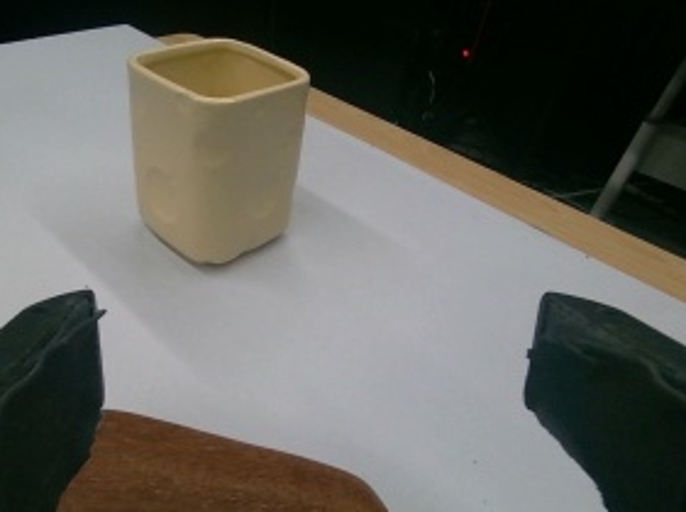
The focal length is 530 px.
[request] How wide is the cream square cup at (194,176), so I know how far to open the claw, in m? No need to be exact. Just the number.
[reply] 0.09
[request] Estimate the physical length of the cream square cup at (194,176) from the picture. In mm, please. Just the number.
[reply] 136
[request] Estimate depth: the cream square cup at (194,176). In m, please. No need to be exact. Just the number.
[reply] 0.28
